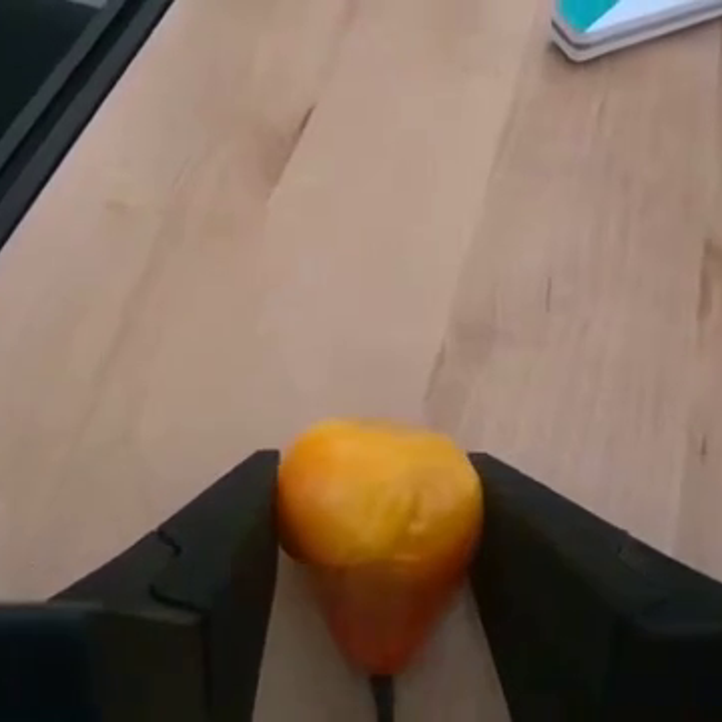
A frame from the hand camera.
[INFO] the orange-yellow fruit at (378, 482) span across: 0.03 m
